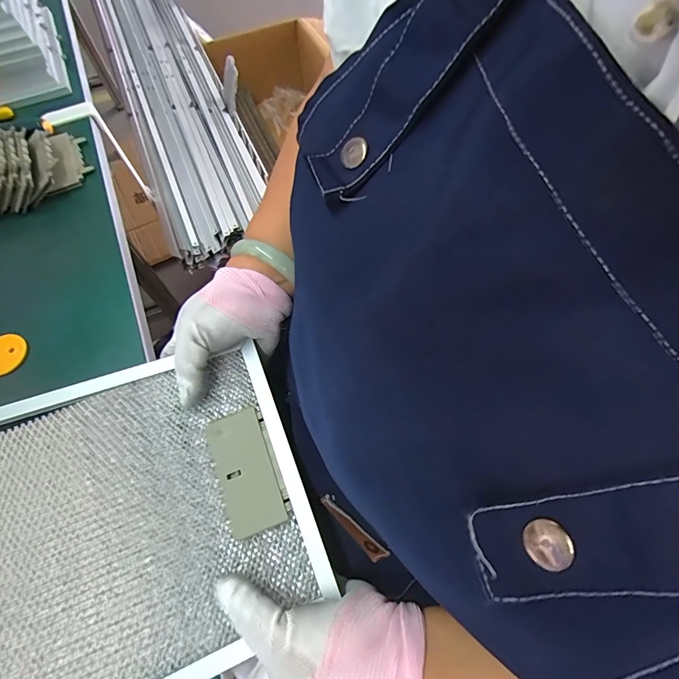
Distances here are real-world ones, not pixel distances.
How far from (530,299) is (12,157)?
0.497 meters

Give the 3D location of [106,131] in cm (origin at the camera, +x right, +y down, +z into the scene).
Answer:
(-29.9, -26.6, 49.1)

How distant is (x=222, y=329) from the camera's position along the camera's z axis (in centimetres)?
28.7

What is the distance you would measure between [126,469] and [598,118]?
333mm

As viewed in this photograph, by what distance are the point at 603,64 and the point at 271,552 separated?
30.2 centimetres

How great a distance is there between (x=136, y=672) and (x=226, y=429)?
0.503 ft

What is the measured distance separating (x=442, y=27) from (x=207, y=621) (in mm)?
344

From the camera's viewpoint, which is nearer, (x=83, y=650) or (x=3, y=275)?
(x=83, y=650)

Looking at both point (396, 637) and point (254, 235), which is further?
point (254, 235)

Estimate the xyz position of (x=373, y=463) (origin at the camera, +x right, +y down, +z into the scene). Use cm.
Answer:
(1.6, 5.8, 17.9)

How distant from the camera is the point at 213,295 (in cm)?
29.0

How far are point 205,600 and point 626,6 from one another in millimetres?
352

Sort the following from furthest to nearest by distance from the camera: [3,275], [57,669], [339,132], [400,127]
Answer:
[3,275], [57,669], [339,132], [400,127]

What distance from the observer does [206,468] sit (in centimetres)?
28.8

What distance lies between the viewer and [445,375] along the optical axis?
143 millimetres

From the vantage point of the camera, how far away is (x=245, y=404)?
30.3cm

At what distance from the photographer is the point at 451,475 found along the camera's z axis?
14.3 cm

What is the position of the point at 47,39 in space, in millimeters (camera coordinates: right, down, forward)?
(-383, -393, 503)

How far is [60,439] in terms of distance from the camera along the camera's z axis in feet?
0.958

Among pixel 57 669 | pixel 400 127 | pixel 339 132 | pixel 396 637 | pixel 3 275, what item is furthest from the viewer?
pixel 3 275

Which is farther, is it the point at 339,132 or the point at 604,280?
the point at 339,132

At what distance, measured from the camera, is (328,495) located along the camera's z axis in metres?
0.280

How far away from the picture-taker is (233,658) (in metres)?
0.238
